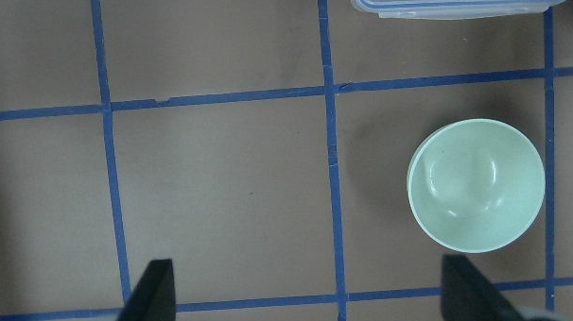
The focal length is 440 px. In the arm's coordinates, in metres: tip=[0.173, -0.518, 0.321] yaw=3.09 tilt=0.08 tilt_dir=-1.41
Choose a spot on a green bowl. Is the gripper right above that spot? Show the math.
Green bowl: at (475, 175)
Going straight down, the gripper lands at: (289, 150)
Error right in the image ≈ 0.202 m
Error up in the image ≈ -0.032 m
Image right, in the arm's axes = (cos(yaw), sin(yaw)) = (cos(3.09), sin(3.09)) = (-0.999, 0.052)
Image up, in the arm's axes = (-sin(yaw), cos(yaw)) = (-0.052, -0.999)
Move = error right · image right + error up · image up = 0.202 · (-0.999, 0.052) + (-0.032) · (-0.052, -0.999) = (-0.200, 0.042) m
New position = tip + move = (0.173, -0.518) + (-0.200, 0.042) = (-0.027, -0.476) m
Length of the move = √((-0.200)² + 0.042²) = 0.204 m
Lined up (within 0.02 m)? 0.204 ≥ 0.02, so no
